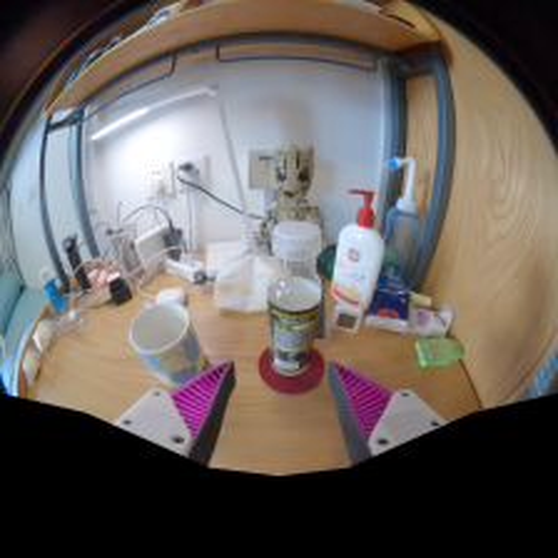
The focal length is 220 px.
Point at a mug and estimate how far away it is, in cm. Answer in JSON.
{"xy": [163, 335], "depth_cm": 27.0}
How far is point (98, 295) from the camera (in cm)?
41.0
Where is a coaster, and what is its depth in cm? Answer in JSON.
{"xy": [312, 374], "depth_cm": 27.2}
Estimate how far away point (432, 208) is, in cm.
31.3
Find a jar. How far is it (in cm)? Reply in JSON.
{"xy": [295, 295], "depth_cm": 19.8}
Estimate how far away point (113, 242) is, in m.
0.40
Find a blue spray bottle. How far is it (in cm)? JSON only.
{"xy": [404, 222], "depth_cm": 34.0}
